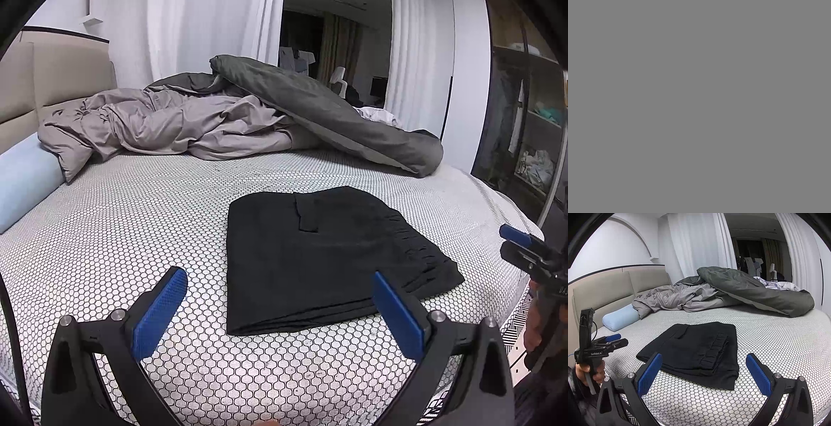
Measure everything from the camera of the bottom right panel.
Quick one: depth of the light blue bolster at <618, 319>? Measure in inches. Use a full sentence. From where the picture was taken, the light blue bolster at <618, 319> is about 26.5 in away.
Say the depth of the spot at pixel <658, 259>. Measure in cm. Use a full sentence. The distance between the lens and the spot at pixel <658, 259> is 190.8 cm.
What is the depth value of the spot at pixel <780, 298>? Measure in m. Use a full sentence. The z-distance from the camera to the spot at pixel <780, 298> is 0.437 m.
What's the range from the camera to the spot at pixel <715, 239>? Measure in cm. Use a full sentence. Looking through the camera, the spot at pixel <715, 239> is about 146.1 cm away.
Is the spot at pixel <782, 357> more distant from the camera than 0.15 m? yes
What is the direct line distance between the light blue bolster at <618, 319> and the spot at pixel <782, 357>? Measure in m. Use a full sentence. The straight-line distance between the light blue bolster at <618, 319> and the spot at pixel <782, 357> is 1.097 m.
